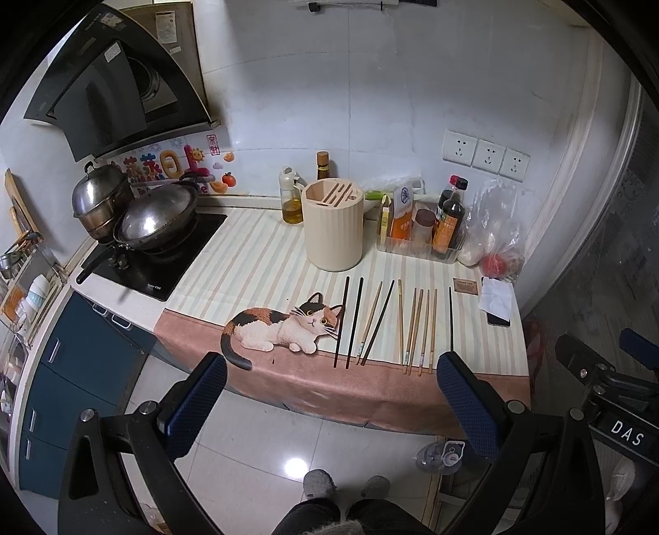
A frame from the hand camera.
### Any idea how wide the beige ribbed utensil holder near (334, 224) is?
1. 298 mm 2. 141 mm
2

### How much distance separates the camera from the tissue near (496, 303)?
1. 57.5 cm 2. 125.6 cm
1

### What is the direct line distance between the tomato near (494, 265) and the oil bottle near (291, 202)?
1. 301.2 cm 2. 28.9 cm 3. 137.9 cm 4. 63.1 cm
4

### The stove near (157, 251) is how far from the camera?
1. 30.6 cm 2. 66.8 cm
2

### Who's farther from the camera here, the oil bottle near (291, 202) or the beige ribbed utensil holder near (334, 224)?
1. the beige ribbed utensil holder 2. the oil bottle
2

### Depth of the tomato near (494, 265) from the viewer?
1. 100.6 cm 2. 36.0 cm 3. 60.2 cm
3

